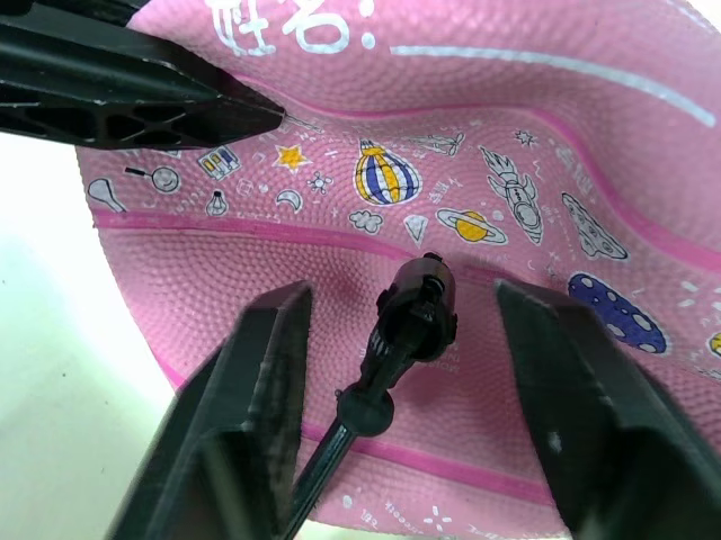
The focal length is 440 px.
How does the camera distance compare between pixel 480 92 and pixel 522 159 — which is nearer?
pixel 480 92

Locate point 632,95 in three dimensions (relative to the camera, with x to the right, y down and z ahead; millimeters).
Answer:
(40, -24, 64)

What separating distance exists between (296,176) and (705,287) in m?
0.099

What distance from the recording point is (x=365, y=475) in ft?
0.395

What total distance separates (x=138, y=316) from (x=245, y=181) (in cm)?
4.7

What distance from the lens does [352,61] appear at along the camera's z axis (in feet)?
0.247

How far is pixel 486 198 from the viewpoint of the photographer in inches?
4.53

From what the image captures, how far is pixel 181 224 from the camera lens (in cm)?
12.1

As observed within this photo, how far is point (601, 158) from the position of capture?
7.4 centimetres

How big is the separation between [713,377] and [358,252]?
9.2cm

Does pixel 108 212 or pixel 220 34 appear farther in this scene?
pixel 108 212

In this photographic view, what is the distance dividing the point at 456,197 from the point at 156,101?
0.076 meters

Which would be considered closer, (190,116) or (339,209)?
(190,116)

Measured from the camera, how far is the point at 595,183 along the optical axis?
0.261 feet

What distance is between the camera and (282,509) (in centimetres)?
6.9

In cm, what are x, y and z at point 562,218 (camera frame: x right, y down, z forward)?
(4.6, -1.0, 10.0)

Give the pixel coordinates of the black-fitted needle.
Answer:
(419, 309)

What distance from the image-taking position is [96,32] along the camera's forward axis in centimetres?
8.5
